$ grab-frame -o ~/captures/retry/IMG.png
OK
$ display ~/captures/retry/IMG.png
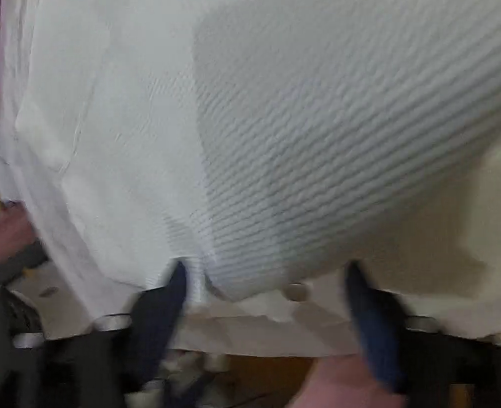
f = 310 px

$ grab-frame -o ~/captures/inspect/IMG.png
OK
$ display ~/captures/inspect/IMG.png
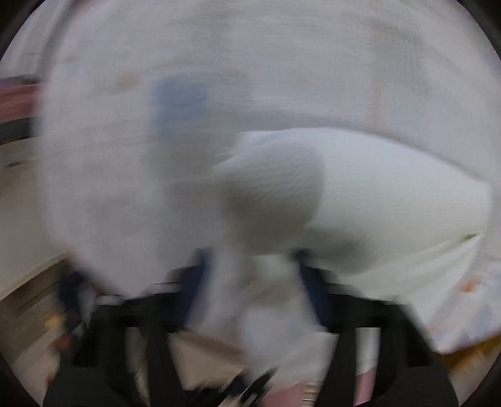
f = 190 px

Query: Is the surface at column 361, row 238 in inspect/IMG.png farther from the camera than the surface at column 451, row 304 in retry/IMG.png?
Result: Yes.
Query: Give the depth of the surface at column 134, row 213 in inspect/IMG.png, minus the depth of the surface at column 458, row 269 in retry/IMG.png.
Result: 0.114 m.
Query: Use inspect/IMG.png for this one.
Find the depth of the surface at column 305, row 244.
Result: 0.164 m.
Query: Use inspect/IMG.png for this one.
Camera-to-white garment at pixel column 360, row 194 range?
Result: 0.140 m.
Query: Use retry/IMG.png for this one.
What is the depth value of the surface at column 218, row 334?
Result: 0.288 m.
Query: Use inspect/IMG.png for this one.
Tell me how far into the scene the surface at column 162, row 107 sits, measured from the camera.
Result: 0.169 m.
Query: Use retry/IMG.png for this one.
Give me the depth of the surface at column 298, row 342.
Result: 0.206 m.
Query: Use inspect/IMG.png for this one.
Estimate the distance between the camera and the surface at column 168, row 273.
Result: 0.237 m.
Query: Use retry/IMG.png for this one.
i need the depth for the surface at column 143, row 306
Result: 0.084 m.
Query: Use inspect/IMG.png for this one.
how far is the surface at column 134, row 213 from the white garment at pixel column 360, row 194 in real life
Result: 0.258 m.
